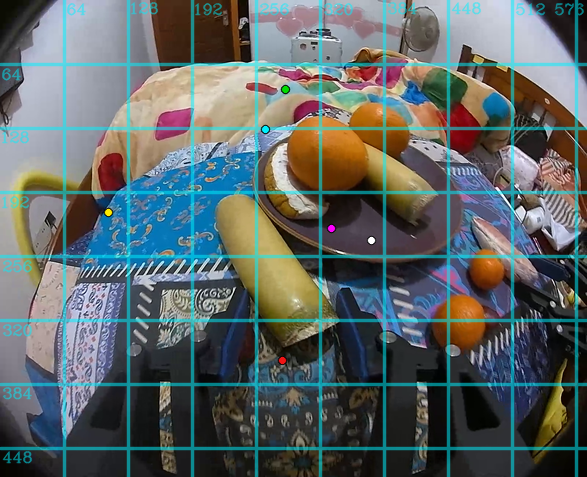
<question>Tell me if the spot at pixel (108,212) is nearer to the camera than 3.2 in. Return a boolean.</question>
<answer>False</answer>
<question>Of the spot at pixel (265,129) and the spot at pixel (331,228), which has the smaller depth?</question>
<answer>The spot at pixel (331,228).</answer>
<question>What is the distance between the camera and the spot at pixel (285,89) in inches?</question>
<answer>16.0 in.</answer>
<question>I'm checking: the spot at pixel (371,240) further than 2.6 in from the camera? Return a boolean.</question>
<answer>True</answer>
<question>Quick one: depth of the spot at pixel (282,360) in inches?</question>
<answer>4.5 in.</answer>
